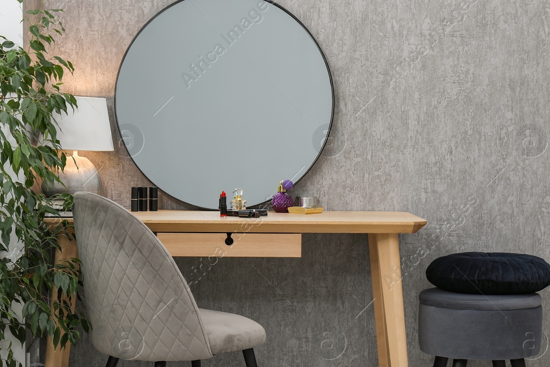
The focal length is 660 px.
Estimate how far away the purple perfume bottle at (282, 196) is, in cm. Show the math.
Edges: (283, 179), (283, 213)
True size ≈ 12.2 cm
Apparent size = 213 − 179 = 34 px
Depth = focal length × true size ÷ apparent size = 660 × 12.2 ÷ 34 = 236.8 cm
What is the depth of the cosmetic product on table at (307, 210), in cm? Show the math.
Edges: (288, 209), (323, 210)
True size ≈ 12.7 cm
Apparent size = √((323 − 288)² + (210 − 209)²) = 35 px
Depth = focal length × true size ÷ apparent size = 660 × 12.7 ÷ 35 = 239.5 cm
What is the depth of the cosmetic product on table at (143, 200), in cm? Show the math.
Edges: (143, 186), (143, 211)
True size ≈ 9.0 cm
Apparent size = 211 − 186 = 25 px
Depth = focal length × true size ÷ apparent size = 660 × 9.0 ÷ 25 = 237.6 cm
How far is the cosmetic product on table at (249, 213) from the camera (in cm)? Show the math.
Edges: (226, 213), (267, 213)
True size ≈ 13.6 cm
Apparent size = 267 − 226 = 41 px
Depth = focal length × true size ÷ apparent size = 660 × 13.6 ÷ 41 = 218.9 cm
